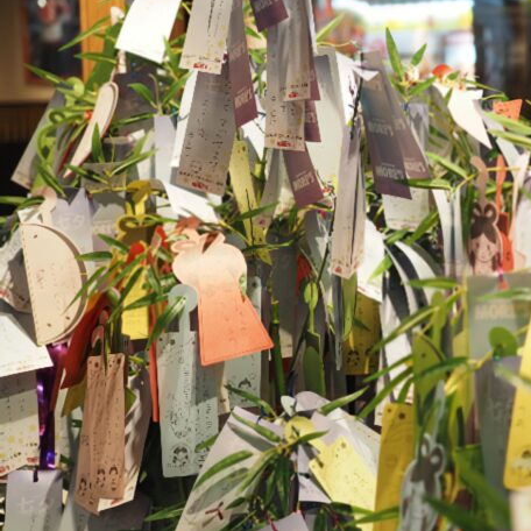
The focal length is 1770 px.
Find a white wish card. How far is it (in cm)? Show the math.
Pixel: (185, 391)
Endpoints: (183, 284), (188, 473)
Span in pixels = √((188 - 183)² + (473 - 284)²) = 189 px
Physical span ≈ 15.7 cm
Distance = focal length · physical span / span in pixels = 1770 · 15.7 / 189 = 147.0 cm
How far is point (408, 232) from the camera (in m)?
1.375
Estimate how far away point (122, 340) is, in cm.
152.3
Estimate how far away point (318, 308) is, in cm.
152.2
